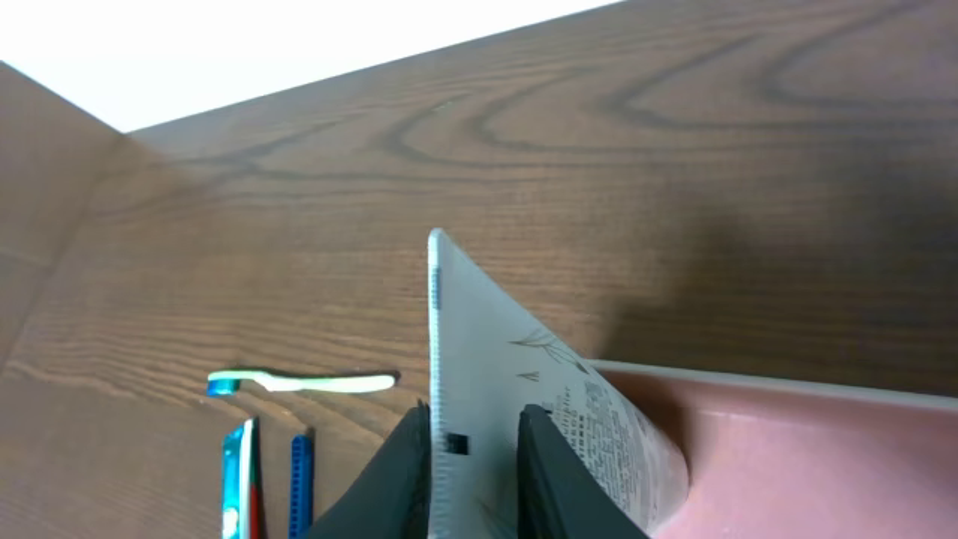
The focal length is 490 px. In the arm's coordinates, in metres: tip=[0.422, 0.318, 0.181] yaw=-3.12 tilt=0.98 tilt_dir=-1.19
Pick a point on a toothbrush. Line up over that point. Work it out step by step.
Toothbrush: pixel (225, 379)
Going straight down, the gripper lands at: (648, 482)
Offset right in the image ≈ -0.314 m
Offset up in the image ≈ 0.080 m
Image right, in the arm's axes = (cos(yaw), sin(yaw)) = (cos(-3.12), sin(-3.12)) = (-1.000, -0.022)
Image up, in the arm's axes = (-sin(yaw), cos(yaw)) = (0.022, -1.000)
Move = offset right × image right + offset up × image up = -0.314 × (-1.000, -0.022) + 0.080 × (0.022, -1.000) = (0.316, -0.073) m
New position = tip + move = (0.422, 0.318) + (0.316, -0.073) = (0.738, 0.245) m
Distance to move = √(0.316² + (-0.073)²) = 0.324 m
Lined up before moving (within 0.02 m)? 0.324 ≥ 0.02, so no
